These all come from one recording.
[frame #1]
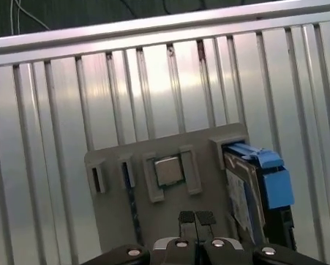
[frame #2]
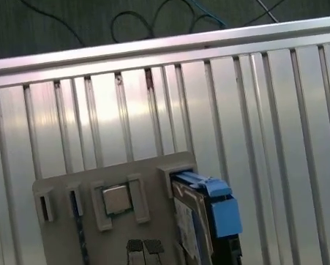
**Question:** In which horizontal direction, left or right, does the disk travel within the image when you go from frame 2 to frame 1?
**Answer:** right

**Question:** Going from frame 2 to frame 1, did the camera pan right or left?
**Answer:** left

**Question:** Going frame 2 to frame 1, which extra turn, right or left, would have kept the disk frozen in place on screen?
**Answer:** right

